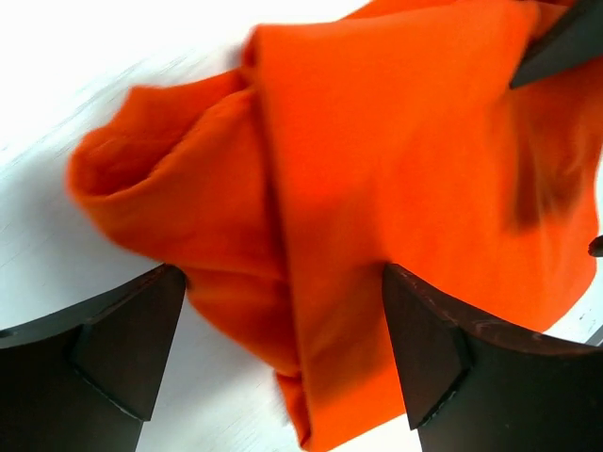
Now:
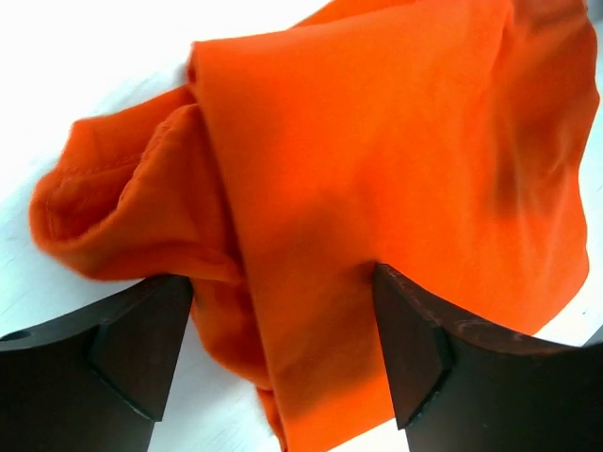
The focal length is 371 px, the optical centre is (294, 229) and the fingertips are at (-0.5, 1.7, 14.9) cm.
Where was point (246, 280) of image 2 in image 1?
[284, 261]
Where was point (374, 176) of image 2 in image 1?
[409, 171]
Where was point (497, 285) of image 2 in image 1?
[512, 282]
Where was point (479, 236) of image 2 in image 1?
[497, 236]
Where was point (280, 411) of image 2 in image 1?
[308, 397]
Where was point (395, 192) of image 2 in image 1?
[427, 187]
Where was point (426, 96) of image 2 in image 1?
[460, 93]
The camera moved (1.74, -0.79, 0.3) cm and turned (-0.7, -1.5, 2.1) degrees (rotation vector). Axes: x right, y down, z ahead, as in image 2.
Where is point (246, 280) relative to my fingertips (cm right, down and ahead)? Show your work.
In image 1: (284, 261)
Lens distortion: small
Corrected for the turn = (284, 261) rotated by (0.7, 1.5, -2.1) degrees = (295, 257)
Disparity in x = 295 − 246 = 49 px
Pixels from centre = 295 − 294 = 1 px
Depth = (focal length × move right − pixels from centre × move ahead) ÷ disparity = (371 × 1.74 − 1 × 0.3) ÷ 49 = (645.54 − 0.3) ÷ 49 = 645.24 ÷ 49 = 13.2 cm
Right of the camera = (x − centre x) × depth ÷ focal length = (246 − 294) × 13.2 ÷ 371 = -1.7 cm
Down from the camera = (y − centre y) × depth ÷ focal length = (280 − 229) × 13.2 ÷ 371 = 1.8 cm
From the fingertips = (right, down, depth) − fingertips = (-1.7, 1.8, 13.2) − (-0.5, 1.7, 14.9) = (-1.2, 0.1, -1.7) cm
Is that point where the fingertips would close? maybe
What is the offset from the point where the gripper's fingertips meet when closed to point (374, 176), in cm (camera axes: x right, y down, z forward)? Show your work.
In image 1: (409, 171)
Lens distortion: small
Corrected for the turn = (409, 171) rotated by (0.7, 1.5, -2.1) degrees = (418, 161)
Disparity in x = 418 − 374 = 44 px
Pixels from centre = 418 − 294 = 124 px
Depth = (focal length × move right − pixels from centre × move ahead) ÷ disparity = (371 × 1.74 − 124 × 0.3) ÷ 44 = (645.54 − 37.2) ÷ 44 = 608.34 ÷ 44 = 13.8 cm
Right of the camera = (x − centre x) × depth ÷ focal length = (374 − 294) × 13.8 ÷ 371 = 3.0 cm
Down from the camera = (y − centre y) × depth ÷ focal length = (176 − 229) × 13.8 ÷ 371 = -2.0 cm
From the fingertips = (right, down, depth) − fingertips = (3.0, -2.0, 13.8) − (-0.5, 1.7, 14.9) = (3.5, -3.7, -1.1) cm
Is that point where the fingertips would close? no
